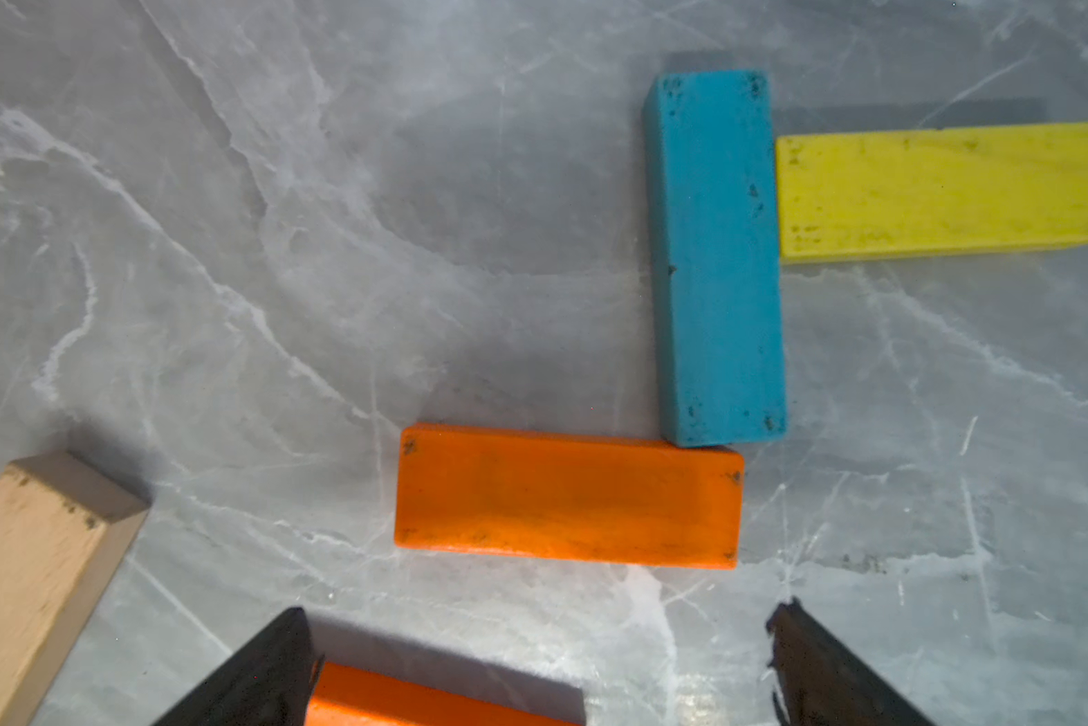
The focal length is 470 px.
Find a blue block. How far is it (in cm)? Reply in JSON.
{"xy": [707, 111], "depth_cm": 12.1}
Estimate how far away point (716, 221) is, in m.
0.121
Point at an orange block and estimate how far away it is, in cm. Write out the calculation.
Pixel: (495, 491)
Edge pixels: (397, 484), (740, 510)
Apparent span = sqrt((740 - 397)^2 + (510 - 484)^2) = 344 px
Real span ≈ 9.0 cm
Depth = focal length * real span / apparent span = 470 * 9.0 / 344 = 12.3 cm
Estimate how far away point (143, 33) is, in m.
0.132
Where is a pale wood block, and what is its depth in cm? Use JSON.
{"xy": [57, 523], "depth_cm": 11.8}
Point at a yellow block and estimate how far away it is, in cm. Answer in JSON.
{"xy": [970, 189], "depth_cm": 12.2}
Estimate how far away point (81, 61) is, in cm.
13.1
